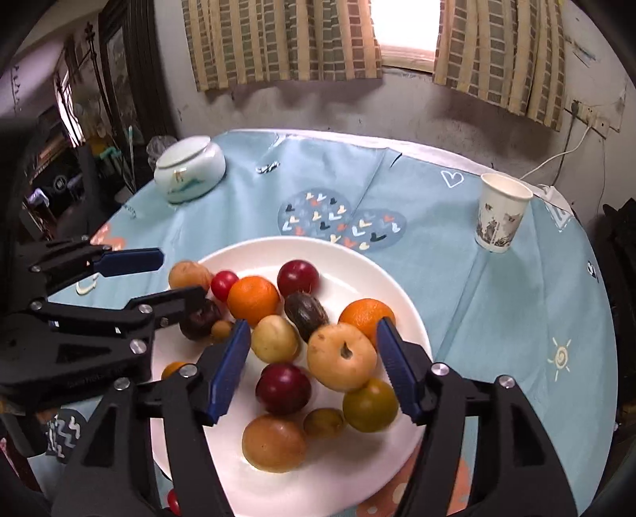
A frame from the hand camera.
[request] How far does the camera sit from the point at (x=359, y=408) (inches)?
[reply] 5.3in or so.
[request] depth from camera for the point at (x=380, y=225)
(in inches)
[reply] About 11.6in from the camera.
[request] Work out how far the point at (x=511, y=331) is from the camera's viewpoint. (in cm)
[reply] Around 17.8cm.
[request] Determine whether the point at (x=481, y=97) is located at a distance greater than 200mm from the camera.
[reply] Yep.
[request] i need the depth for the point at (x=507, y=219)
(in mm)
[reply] 211mm or so.
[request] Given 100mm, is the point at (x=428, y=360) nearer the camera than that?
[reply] Yep.
